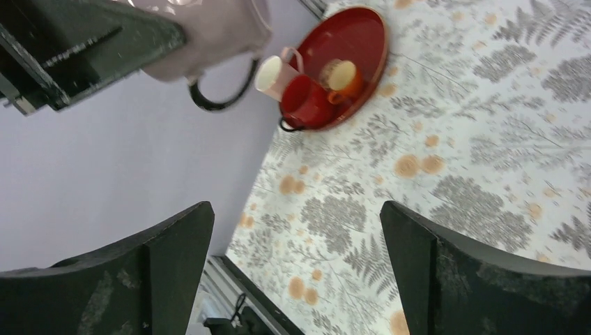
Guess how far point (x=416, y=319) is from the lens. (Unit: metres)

~0.108 m

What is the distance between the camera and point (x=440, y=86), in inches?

~19.4 in

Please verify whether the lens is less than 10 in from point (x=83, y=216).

no

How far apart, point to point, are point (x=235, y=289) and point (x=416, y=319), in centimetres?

~65.1 cm

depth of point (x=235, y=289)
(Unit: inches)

~27.2 in

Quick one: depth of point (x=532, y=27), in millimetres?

~419 mm

